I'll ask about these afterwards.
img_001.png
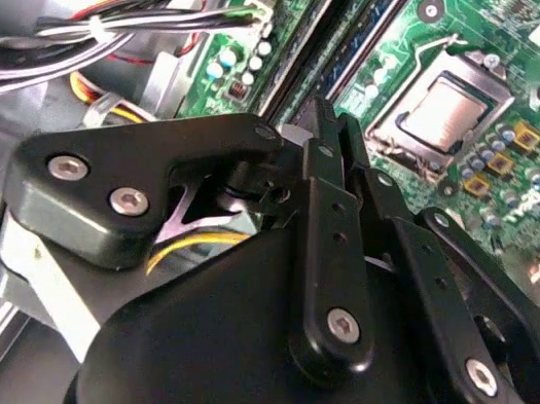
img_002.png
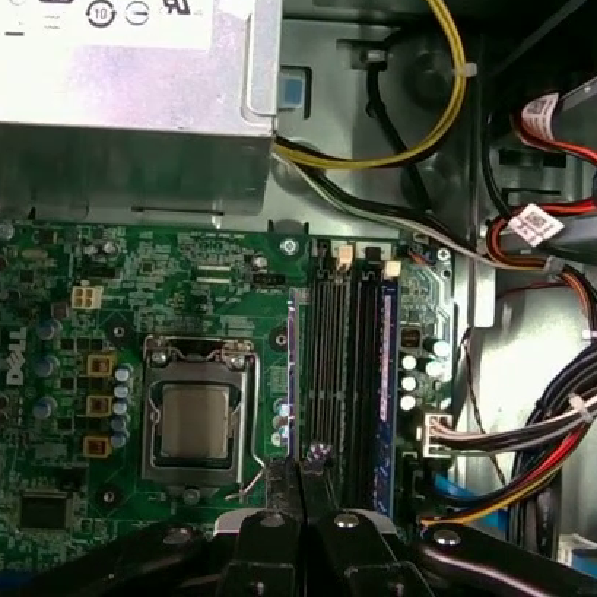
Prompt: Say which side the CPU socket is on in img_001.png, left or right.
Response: Right.

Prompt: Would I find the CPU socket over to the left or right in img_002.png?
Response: Left.

